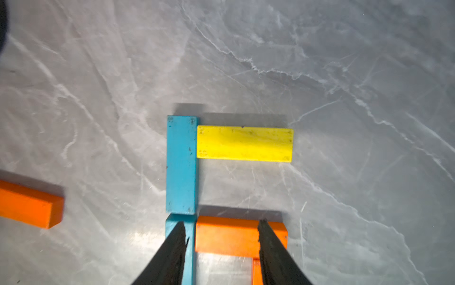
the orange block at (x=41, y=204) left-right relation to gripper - left
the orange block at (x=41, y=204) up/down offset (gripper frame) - 5 cm down
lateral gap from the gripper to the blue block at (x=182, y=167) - 4 cm left
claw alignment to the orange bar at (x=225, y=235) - 0 cm right; 6 cm down
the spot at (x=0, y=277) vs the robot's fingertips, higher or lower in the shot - lower
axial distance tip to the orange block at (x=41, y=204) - 6 cm
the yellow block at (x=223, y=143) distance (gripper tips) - 7 cm
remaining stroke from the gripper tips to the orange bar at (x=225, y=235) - 4 cm
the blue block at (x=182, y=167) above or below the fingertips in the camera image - above
